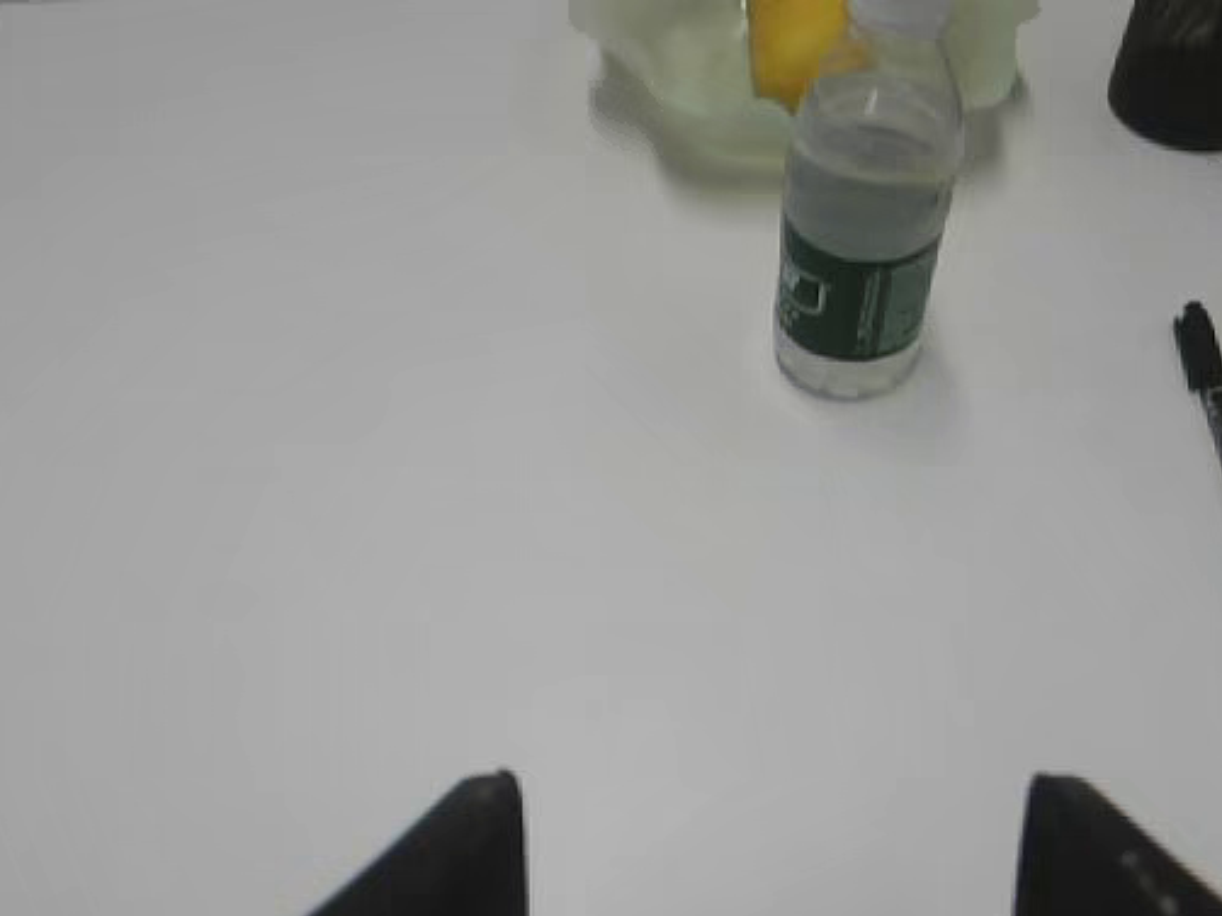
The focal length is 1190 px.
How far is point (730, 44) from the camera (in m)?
0.601
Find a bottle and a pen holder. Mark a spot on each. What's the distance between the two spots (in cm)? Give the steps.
Bottle: at (873, 164), depth ~ 38.3 cm
Pen holder: at (1203, 66), depth ~ 53.9 cm
Gap across the image ~ 18.8 cm
Depth gap = 53.9 - 38.3 = 15.6 cm
Distance = sqrt(gap across the image**2 + depth gap**2) = sqrt(18.8**2 + 15.6**2) = 24.4 cm
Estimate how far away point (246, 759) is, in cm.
37.6
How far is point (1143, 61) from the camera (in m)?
0.556
